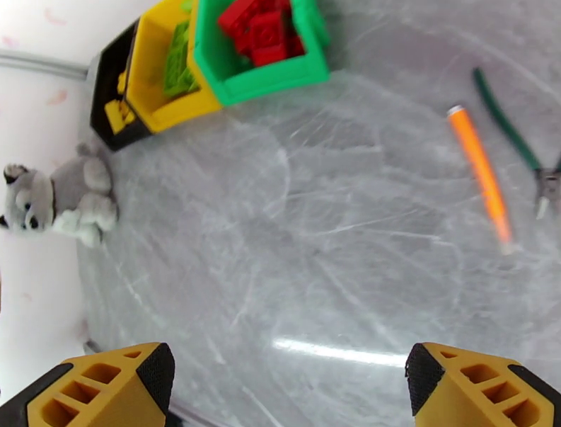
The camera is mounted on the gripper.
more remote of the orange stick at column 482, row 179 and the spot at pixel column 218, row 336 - the spot at pixel column 218, row 336
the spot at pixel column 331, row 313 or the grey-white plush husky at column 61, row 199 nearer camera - the spot at pixel column 331, row 313
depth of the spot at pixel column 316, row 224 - 289 millimetres
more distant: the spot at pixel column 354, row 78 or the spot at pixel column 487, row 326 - the spot at pixel column 354, row 78
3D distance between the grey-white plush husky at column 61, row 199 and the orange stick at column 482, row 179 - 547 millimetres
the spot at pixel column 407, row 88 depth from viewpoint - 241 millimetres
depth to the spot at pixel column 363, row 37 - 256 millimetres
